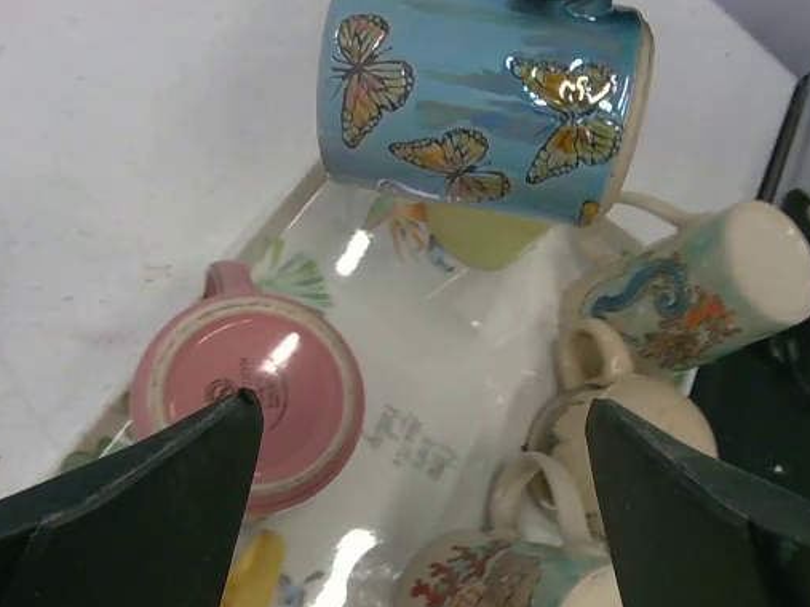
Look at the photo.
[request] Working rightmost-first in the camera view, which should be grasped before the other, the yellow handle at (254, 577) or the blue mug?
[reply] the blue mug
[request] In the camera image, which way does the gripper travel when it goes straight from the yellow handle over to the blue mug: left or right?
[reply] right
